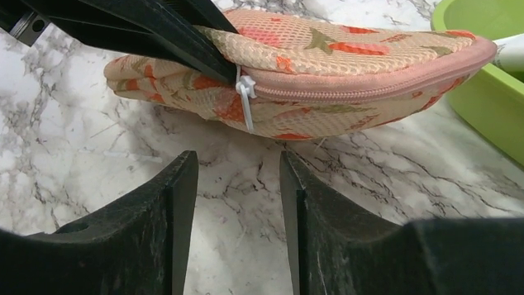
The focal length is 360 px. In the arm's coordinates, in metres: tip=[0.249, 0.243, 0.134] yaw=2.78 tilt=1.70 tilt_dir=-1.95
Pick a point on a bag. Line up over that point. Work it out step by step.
Bag: pixel (334, 78)
Where the gripper would land: (264, 279)
Offset right in the picture ~ 0.038 m
Offset up in the picture ~ -0.007 m, ignoring height (the point only appears above the landing spot because of the viewpoint)
Picture right, in the arm's axes = (cos(yaw), sin(yaw)) = (cos(2.78), sin(2.78)) = (-0.935, 0.354)
Picture up, in the arm's axes = (-sin(yaw), cos(yaw)) = (-0.354, -0.935)
Move = offset right * picture right + offset up * picture up = 0.038 * (-0.935, 0.354) + (-0.007) * (-0.354, -0.935) = (-0.033, 0.020) m
Goal = tip + move = (0.249, 0.243) + (-0.033, 0.020) = (0.216, 0.263) m
Distance to move = sqrt((-0.033)**2 + 0.020**2) = 0.039 m
Lined up before moving (within 0.02 m)? 0.039 >= 0.02, so no
